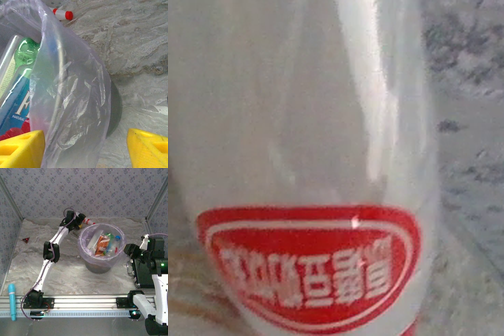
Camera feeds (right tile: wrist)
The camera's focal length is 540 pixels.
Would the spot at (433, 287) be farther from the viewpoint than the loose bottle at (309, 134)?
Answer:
Yes
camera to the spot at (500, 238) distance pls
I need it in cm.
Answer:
40.0 centimeters
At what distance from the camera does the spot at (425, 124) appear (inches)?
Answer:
3.8 inches
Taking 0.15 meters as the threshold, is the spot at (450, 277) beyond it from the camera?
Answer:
Yes
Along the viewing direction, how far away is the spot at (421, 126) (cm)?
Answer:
9.5 centimeters
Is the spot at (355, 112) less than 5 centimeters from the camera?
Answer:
No
